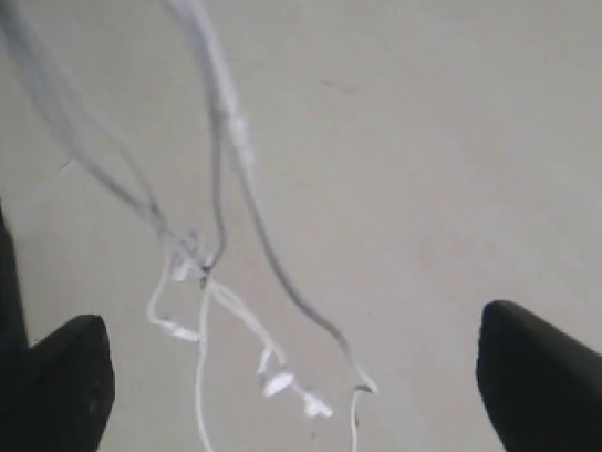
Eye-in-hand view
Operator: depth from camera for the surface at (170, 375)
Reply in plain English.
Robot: Estimated at 9.0 cm.
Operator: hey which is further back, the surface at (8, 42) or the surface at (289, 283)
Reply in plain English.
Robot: The farther one is the surface at (8, 42).
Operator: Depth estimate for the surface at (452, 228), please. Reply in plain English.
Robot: Somewhere near 45.7 cm.
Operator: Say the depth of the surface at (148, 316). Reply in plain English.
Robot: It's 46.7 cm away.
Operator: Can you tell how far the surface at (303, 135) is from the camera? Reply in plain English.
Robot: 52.0 cm from the camera.
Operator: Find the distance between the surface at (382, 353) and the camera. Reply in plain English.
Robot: About 42.4 cm.
